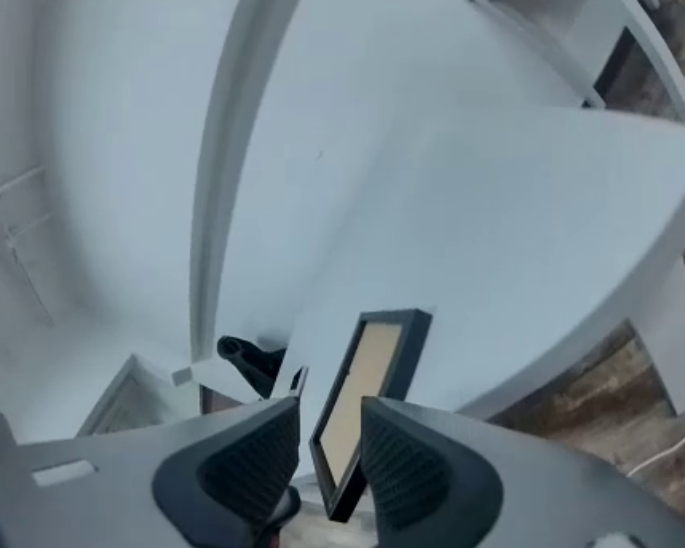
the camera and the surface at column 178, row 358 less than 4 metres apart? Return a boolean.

true

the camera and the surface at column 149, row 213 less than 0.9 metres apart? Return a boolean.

false

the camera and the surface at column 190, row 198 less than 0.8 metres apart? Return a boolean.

false

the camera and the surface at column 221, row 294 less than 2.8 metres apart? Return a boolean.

true

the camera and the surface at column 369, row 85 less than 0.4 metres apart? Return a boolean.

false

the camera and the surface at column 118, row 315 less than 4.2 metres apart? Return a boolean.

true

